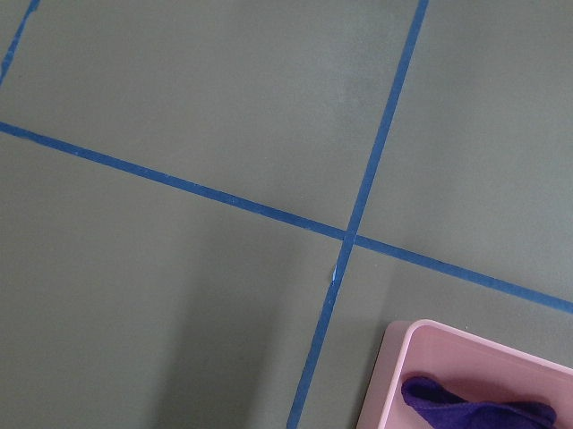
How far back from the lens is the spot at (481,165)? Round it. Around 40 cm
Taking 62 cm as the threshold, is the spot at (6,398) beyond it from the camera? (Y/N) N
From where this photo was taken, how far away is the spot at (247,181)? Round it. Around 40 cm
What depth does the camera see the spot at (330,272) at? Round it. Around 39 cm
quick q: the spot at (211,66) under 90 cm from the cam? (Y/N) Y
Would you say the spot at (366,180) sits under 80 cm away from the camera? (Y/N) Y
What is the distance between the camera and the spot at (286,365)? Round it. Around 38 cm
How far do you reckon the spot at (481,165) is from the spot at (286,365)? Round it. Around 26 cm
